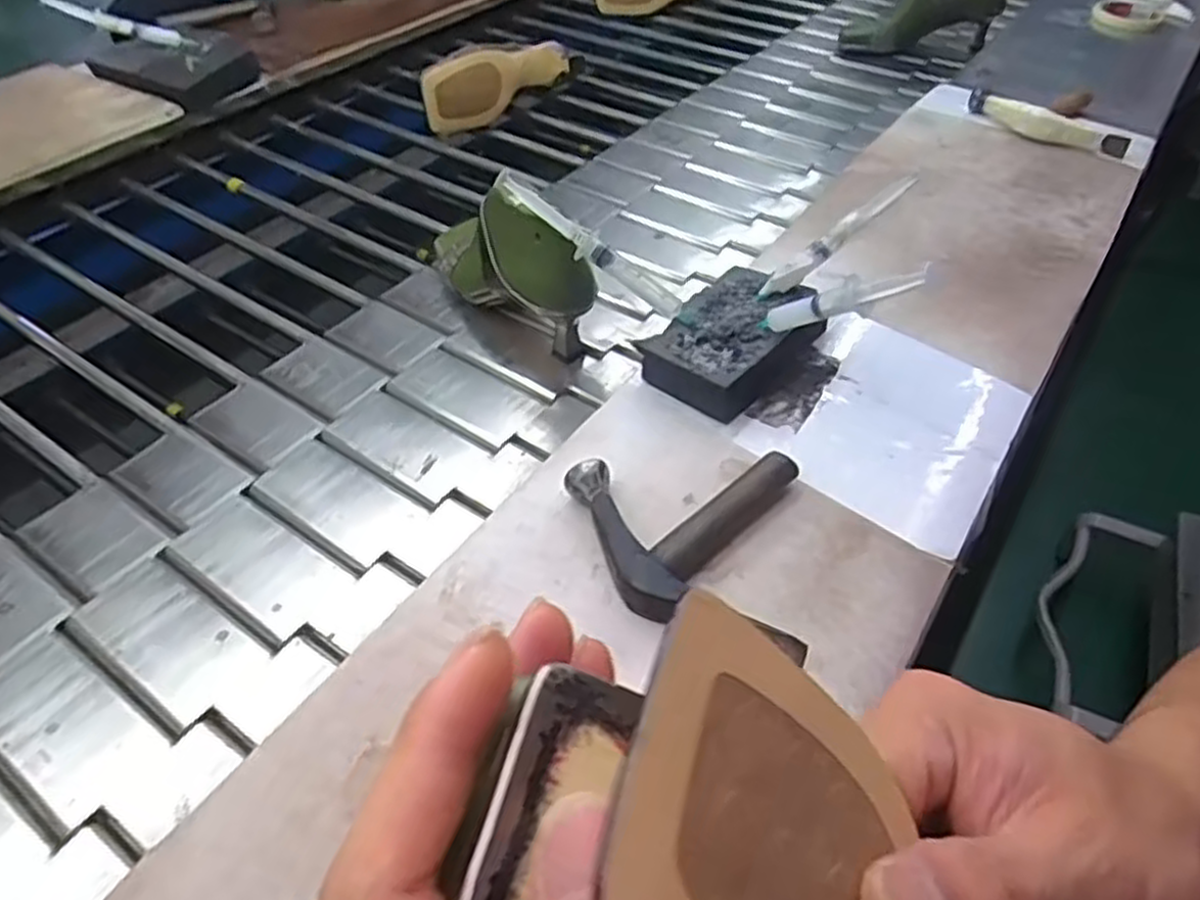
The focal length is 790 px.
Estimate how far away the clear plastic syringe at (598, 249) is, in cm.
56.2
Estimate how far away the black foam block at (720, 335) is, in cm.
57.3
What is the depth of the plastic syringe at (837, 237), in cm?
57.7
